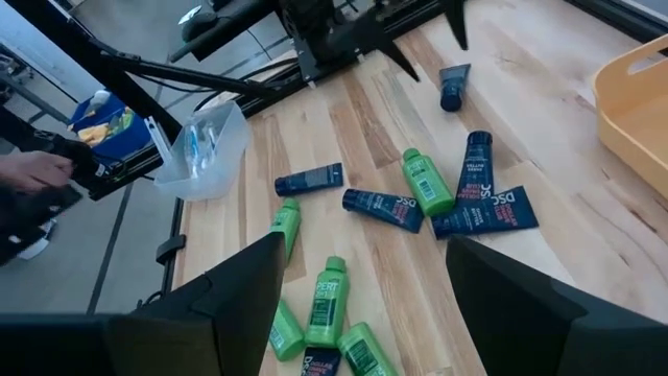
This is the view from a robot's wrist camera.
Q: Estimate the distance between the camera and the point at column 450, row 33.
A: around 0.591 metres
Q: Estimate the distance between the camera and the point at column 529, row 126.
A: around 0.418 metres
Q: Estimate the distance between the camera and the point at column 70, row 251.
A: around 2.405 metres
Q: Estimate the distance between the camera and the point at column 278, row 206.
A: around 0.529 metres
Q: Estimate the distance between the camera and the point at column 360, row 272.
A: around 0.404 metres
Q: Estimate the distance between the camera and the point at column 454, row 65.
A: around 0.541 metres
